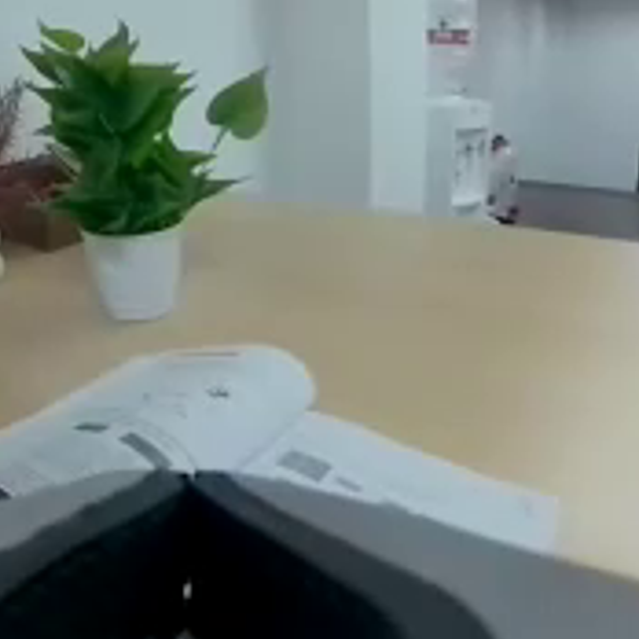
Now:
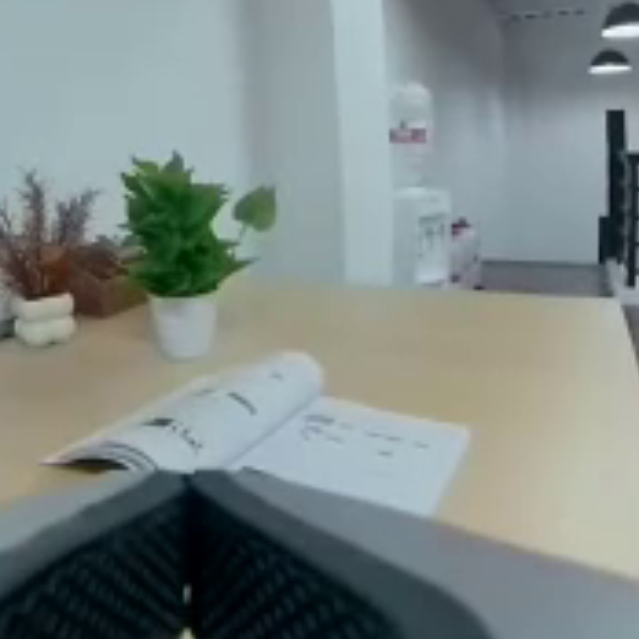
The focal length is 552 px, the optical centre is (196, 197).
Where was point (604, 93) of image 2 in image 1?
out of view
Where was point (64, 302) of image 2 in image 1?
out of view
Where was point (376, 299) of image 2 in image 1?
[408, 234]
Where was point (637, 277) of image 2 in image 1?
out of view
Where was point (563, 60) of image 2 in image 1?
out of view
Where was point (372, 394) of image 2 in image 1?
[398, 408]
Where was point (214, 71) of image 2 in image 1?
out of view
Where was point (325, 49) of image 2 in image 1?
out of view
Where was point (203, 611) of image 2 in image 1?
on the gripper
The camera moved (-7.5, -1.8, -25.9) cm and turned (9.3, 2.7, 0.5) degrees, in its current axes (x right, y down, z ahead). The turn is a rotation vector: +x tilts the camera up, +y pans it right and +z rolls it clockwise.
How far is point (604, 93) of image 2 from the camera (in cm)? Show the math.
Same point in image 1: out of view, so can't triangulate
Depth ≈ 487.5 cm
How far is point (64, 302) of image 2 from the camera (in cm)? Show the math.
Same point in image 1: out of view, so can't triangulate
Depth ≈ 89.1 cm
